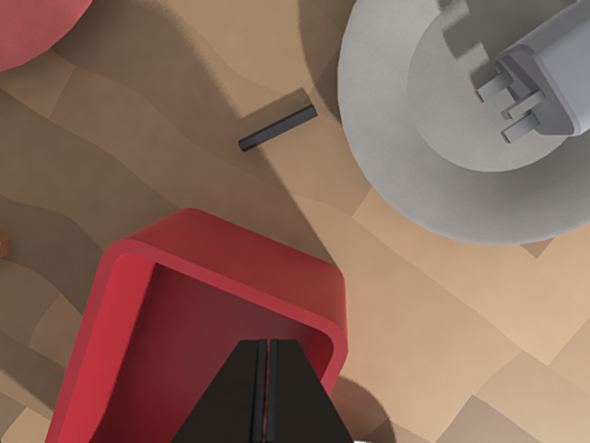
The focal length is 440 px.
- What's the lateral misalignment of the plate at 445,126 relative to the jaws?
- Something like 3.2 inches to the right.
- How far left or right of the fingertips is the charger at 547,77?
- Should be 4.0 inches to the right.
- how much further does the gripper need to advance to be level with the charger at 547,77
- Roughly 3.3 inches ahead of the tips.
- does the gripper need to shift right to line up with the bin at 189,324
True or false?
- false
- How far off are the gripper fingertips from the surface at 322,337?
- Approximately 3.6 inches.
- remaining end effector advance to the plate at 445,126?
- Approx. 4.6 inches.
